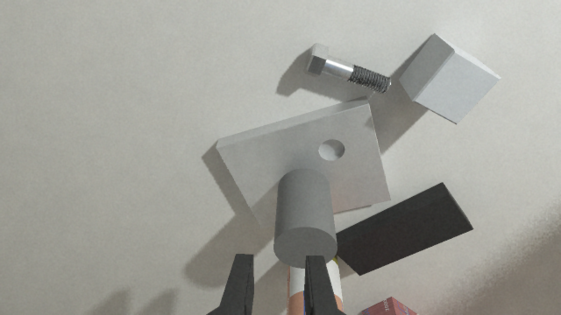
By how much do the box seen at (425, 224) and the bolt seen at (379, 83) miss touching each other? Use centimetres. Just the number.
8.9

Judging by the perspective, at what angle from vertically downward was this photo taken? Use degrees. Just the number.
36

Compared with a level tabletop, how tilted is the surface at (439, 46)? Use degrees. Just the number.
90

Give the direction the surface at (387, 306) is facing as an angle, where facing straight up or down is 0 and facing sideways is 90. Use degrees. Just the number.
90

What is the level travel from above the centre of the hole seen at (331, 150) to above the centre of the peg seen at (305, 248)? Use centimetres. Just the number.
3.7

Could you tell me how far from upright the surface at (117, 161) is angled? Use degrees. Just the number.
90

